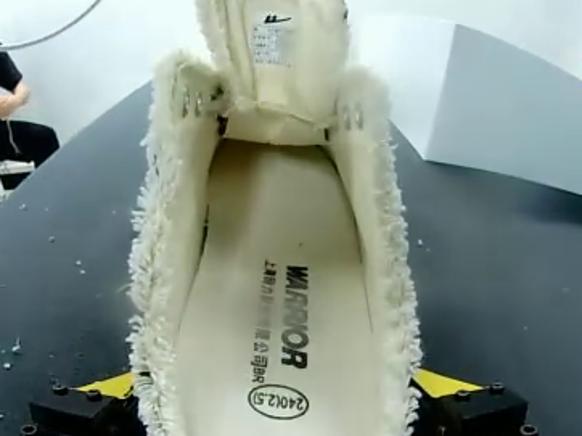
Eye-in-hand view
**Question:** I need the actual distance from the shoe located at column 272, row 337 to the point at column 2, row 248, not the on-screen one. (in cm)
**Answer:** 19.0 cm

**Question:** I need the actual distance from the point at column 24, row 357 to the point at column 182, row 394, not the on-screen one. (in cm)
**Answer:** 9.1 cm

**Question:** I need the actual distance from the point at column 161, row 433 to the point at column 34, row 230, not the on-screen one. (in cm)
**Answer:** 18.8 cm

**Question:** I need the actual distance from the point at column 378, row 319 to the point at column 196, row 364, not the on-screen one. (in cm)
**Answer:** 5.5 cm

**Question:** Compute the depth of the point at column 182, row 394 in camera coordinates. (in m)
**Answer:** 0.082 m

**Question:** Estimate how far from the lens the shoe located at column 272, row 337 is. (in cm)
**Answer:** 10.6 cm

